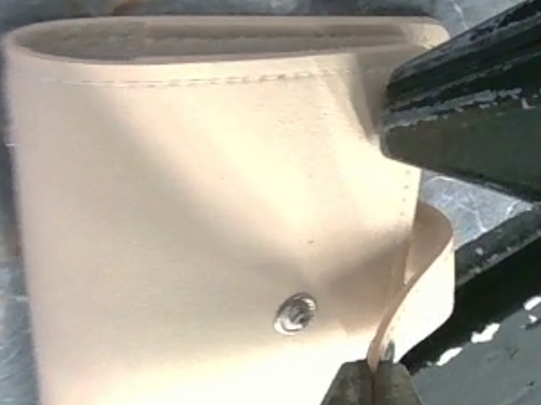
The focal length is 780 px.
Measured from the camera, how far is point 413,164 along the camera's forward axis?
0.455 feet

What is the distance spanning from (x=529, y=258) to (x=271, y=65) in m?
0.11

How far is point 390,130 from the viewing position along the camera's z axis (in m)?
0.13

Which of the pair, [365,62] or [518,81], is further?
[365,62]

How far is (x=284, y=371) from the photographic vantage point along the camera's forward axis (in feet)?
0.52

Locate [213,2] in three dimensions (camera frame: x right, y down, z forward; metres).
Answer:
(-0.009, -0.032, 0.134)

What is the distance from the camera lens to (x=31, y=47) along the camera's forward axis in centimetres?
12.2

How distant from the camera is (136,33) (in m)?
0.13

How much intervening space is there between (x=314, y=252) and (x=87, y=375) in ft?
0.15

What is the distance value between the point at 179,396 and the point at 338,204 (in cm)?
4.8

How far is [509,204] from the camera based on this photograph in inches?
7.41

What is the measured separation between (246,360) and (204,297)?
19 mm

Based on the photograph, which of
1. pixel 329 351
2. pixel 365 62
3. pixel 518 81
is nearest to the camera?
pixel 518 81

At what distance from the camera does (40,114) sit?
0.393 feet

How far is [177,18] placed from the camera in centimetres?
13.2

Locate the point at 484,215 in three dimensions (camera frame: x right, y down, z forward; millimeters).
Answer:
(53, 3, 187)

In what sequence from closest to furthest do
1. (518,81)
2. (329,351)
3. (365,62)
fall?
(518,81) → (365,62) → (329,351)

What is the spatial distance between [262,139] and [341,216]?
0.02 metres

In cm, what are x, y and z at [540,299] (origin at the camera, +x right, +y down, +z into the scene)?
(7.7, 2.8, 21.4)

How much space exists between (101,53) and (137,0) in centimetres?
1.3

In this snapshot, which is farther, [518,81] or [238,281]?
[238,281]

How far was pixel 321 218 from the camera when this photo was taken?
144 mm
